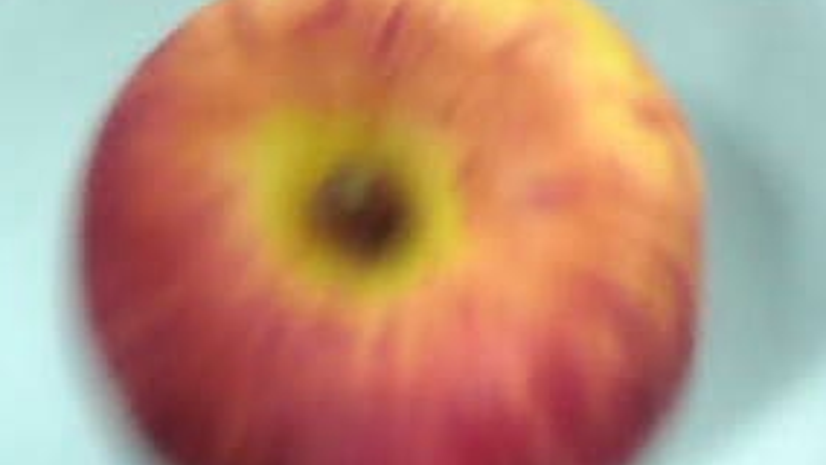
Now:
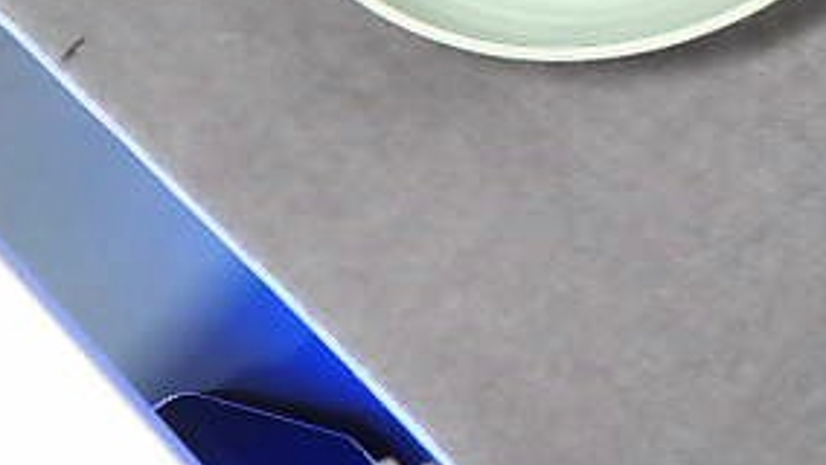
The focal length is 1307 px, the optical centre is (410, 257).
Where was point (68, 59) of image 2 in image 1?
out of view
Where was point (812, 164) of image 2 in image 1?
out of view
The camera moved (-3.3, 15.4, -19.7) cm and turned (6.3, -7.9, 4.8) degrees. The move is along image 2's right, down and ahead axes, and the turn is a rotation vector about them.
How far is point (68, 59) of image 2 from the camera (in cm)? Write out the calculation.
Same point in image 1: out of view, so can't triangulate
Depth by eye ≈ 39.8 cm
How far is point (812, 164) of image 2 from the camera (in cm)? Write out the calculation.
Same point in image 1: out of view, so can't triangulate
Depth by eye ≈ 34.6 cm
